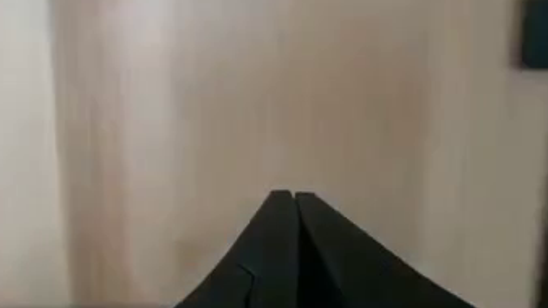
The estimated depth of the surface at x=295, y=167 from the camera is 19.8cm.
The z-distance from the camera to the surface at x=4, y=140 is 20.4cm.
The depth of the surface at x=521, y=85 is 18.5cm.
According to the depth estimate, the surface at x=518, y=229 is 19.8cm from the camera.
